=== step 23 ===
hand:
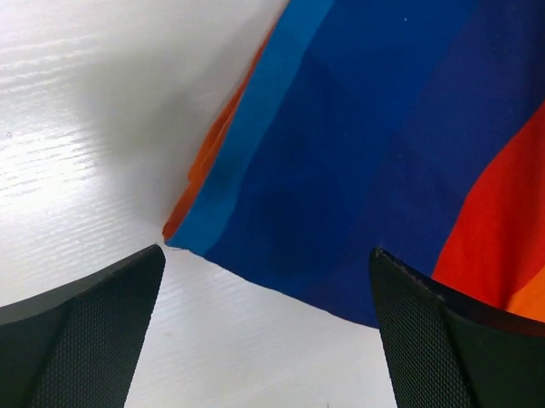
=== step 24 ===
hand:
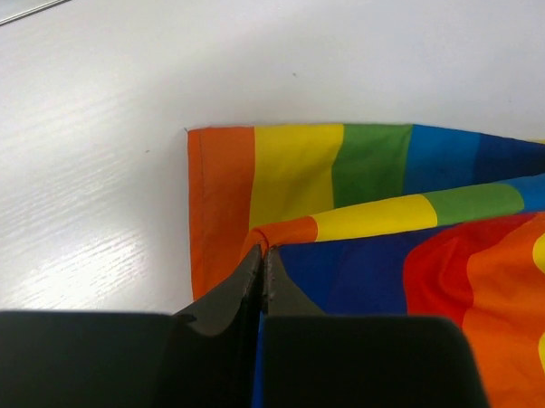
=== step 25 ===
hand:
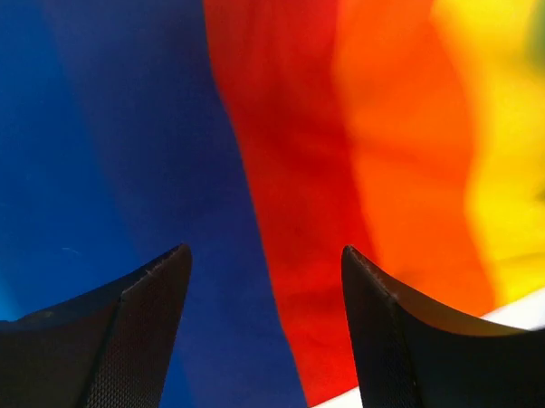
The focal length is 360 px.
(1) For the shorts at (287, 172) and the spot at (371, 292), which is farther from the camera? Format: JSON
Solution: {"estimate": "shorts at (287, 172)"}
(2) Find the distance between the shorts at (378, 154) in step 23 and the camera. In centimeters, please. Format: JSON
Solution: {"estimate_cm": 22.1}
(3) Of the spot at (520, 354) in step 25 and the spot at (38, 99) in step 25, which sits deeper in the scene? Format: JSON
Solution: {"estimate": "spot at (38, 99) in step 25"}
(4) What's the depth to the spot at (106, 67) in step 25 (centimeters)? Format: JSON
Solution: {"estimate_cm": 16.5}
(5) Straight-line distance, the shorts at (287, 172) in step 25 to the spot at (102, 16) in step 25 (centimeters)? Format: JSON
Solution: {"estimate_cm": 11.5}
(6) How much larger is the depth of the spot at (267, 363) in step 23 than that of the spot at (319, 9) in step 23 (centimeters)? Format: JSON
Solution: {"estimate_cm": 7.8}
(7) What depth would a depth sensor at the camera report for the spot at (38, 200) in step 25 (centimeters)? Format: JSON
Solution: {"estimate_cm": 17.5}
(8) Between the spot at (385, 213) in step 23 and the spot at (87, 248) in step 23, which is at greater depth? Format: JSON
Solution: {"estimate": "spot at (385, 213) in step 23"}
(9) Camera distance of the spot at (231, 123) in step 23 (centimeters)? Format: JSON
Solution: {"estimate_cm": 19.1}
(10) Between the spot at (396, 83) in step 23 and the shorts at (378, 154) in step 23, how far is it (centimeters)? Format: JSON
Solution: {"estimate_cm": 4.3}
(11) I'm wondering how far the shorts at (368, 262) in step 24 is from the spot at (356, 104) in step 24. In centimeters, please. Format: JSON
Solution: {"estimate_cm": 12.9}
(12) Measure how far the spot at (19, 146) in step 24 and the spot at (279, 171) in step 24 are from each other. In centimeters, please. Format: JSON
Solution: {"estimate_cm": 17.4}
